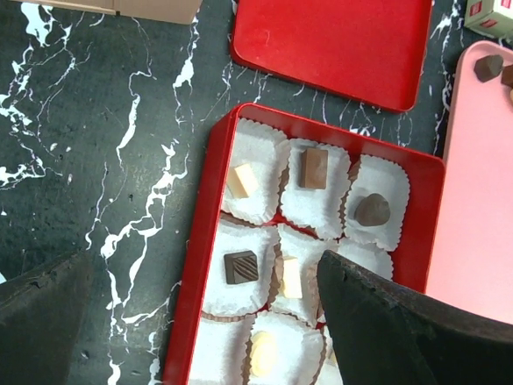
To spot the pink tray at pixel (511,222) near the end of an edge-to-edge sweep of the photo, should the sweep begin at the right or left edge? left
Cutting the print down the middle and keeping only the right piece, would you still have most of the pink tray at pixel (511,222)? yes
